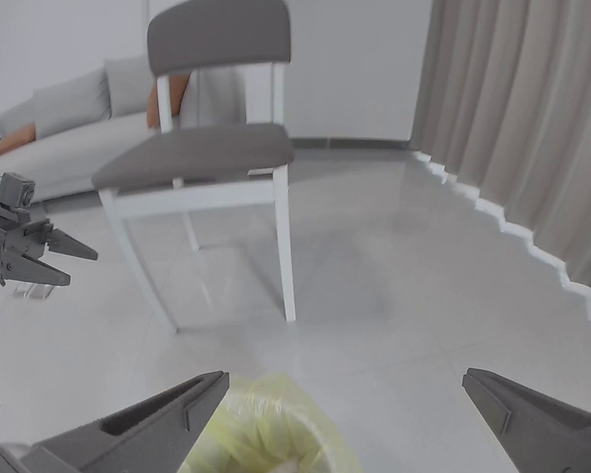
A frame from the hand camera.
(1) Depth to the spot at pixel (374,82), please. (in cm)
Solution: 169.4 centimetres.
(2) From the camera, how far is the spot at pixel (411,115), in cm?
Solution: 181.5 centimetres.
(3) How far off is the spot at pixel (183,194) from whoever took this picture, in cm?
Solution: 44.2 centimetres.
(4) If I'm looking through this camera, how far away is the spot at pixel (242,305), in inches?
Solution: 28.3 inches.
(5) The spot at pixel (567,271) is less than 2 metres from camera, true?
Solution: Yes.
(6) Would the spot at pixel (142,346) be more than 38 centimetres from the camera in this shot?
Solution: Yes.
